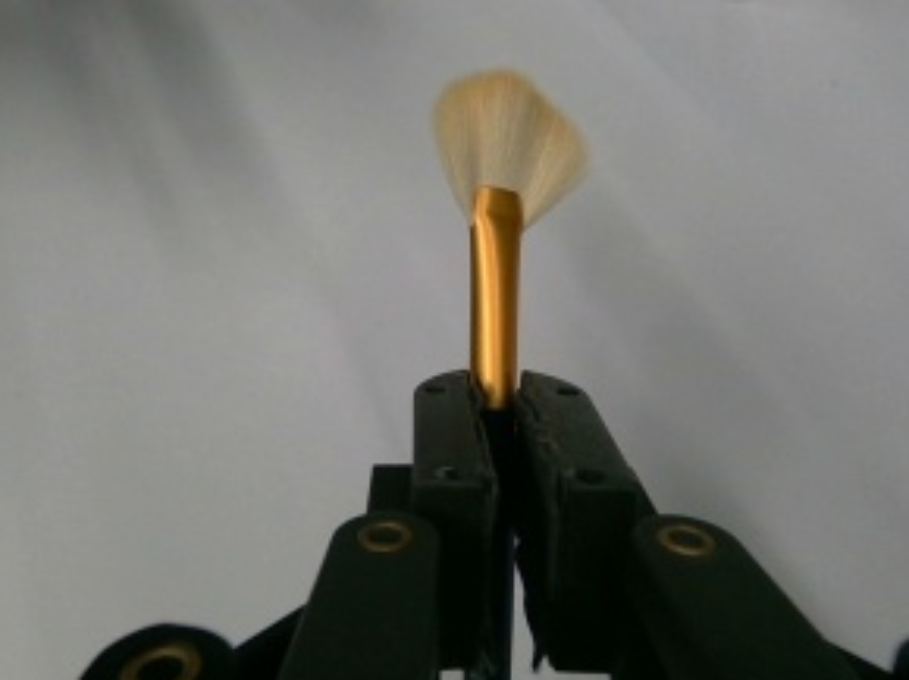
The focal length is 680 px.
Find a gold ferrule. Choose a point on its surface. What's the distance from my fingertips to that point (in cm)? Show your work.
Where the fingertips would meet: at (479, 415), depth ≈ 11.2 cm
Gold ferrule: at (496, 208), depth ≈ 8.8 cm
Forward = object depth - fingertip depth = 8.8 - 11.2 = -2.4 cm
Right of the fingertips ≈ 0.0 cm
Down from the fingertips ≈ -2.8 cm
Straight-line distance = √(forward² + right² + down²) = √((-2.4)² + 0.0² + (-2.8)²) = 3.7 cm
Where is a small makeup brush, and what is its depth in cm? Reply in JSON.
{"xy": [506, 139], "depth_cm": 8.8}
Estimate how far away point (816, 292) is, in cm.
16.9
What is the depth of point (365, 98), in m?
0.223
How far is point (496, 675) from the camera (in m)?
0.083
